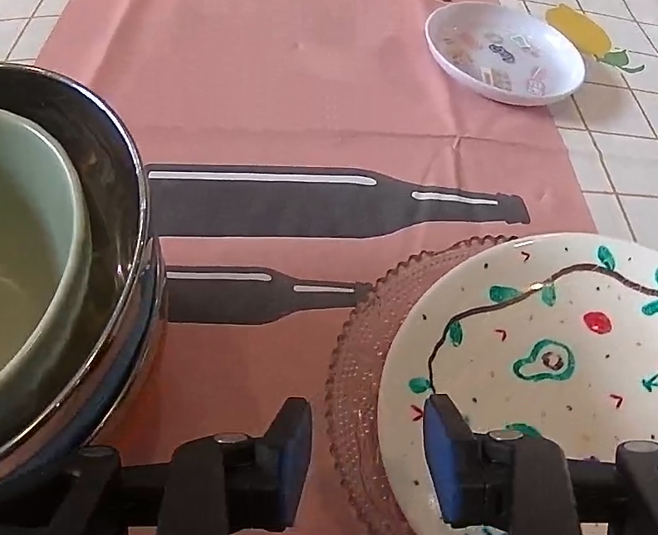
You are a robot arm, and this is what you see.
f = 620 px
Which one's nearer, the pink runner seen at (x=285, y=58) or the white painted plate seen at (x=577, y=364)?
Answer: white painted plate
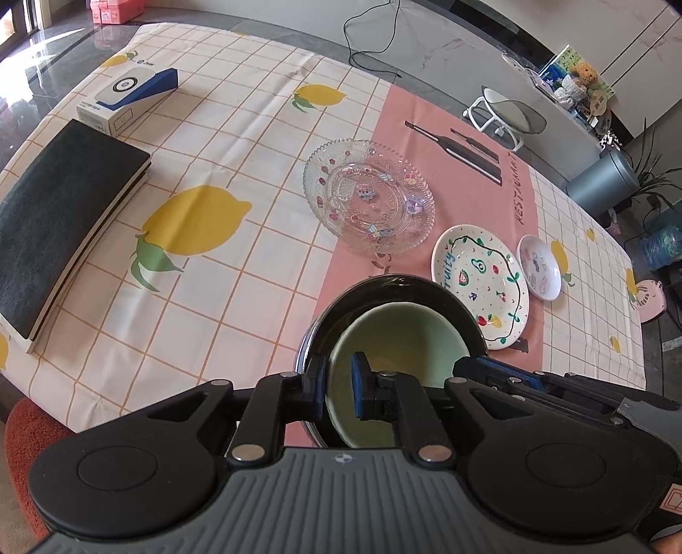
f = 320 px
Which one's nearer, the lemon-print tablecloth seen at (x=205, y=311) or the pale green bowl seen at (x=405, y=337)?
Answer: pale green bowl
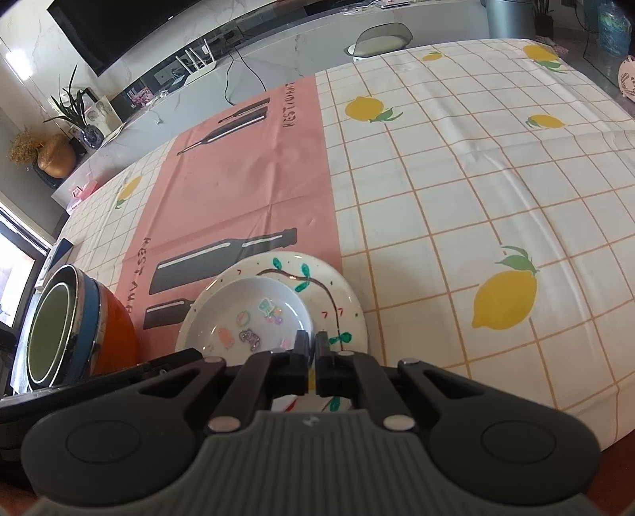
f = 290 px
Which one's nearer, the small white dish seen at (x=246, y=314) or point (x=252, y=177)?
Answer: small white dish seen at (x=246, y=314)
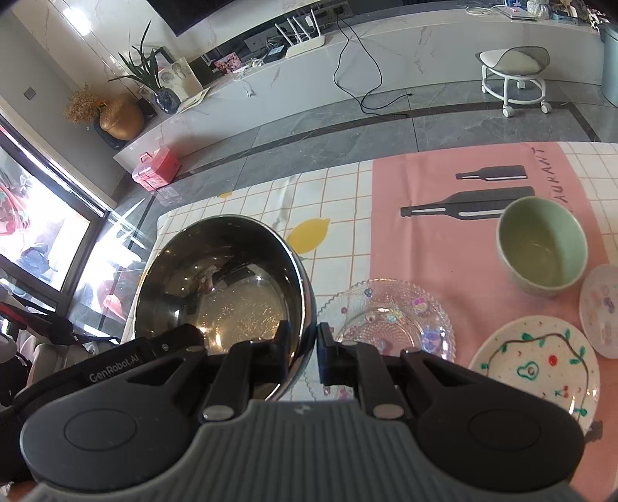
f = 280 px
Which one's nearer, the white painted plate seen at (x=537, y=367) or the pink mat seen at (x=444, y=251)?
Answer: white painted plate
